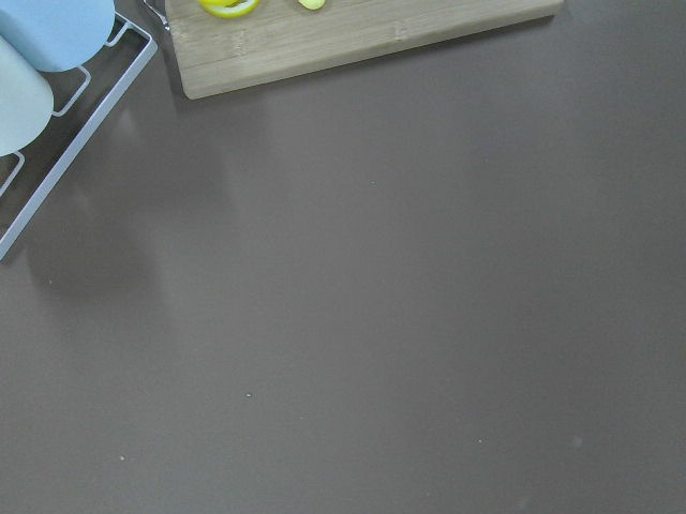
Q: I'd like the distance from the camera to the surface at (467,414).
(1) 399 millimetres (2) 271 millimetres
A: (1)
Q: Estimate depth: the surface at (520,71).
(1) 808 millimetres (2) 430 millimetres
A: (2)
Q: What's the depth of the surface at (560,119) in this frame?
(1) 195 millimetres (2) 426 millimetres
A: (2)
Q: distance from camera to the surface at (324,367)?
(1) 197 millimetres (2) 401 millimetres
A: (2)
